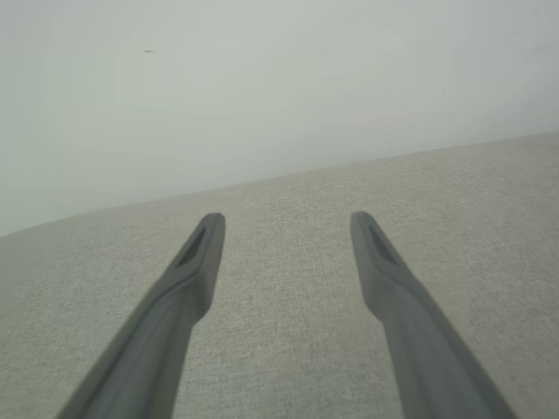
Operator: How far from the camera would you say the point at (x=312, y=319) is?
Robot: 0.202 m
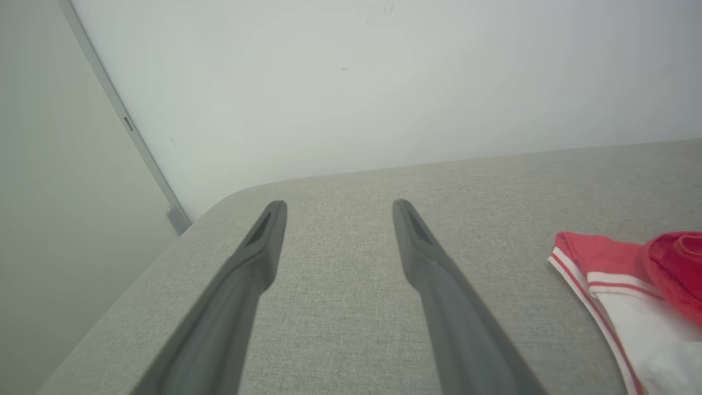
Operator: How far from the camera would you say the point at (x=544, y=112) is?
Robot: 0.564 m
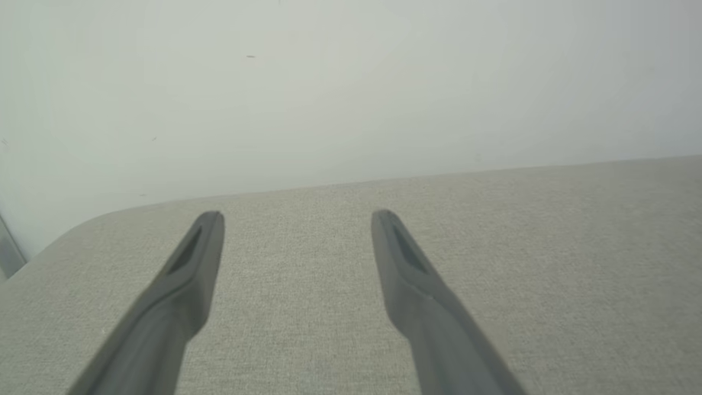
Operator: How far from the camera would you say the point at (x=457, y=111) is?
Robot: 0.657 m
